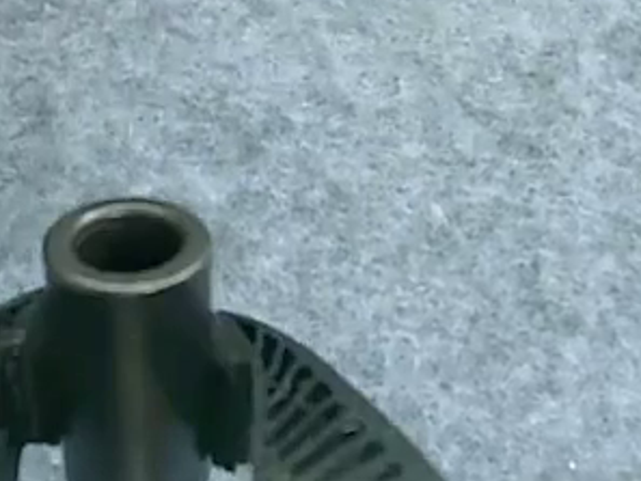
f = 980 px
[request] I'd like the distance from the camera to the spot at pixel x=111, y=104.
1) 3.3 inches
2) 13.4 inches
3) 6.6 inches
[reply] 3
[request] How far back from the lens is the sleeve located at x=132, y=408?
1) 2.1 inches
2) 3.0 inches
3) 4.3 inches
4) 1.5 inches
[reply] 3
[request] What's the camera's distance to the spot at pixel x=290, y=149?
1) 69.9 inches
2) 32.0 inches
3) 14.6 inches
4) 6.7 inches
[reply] 4
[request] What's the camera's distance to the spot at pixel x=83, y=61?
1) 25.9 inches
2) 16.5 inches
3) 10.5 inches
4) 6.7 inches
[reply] 4
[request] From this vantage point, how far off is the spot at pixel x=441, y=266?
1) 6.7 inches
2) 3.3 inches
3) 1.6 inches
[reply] 1
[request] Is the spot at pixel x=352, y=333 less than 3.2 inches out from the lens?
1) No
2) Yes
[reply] 1
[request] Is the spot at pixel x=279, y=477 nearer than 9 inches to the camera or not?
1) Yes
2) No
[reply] 1
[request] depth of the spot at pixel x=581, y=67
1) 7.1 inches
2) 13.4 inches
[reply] 1
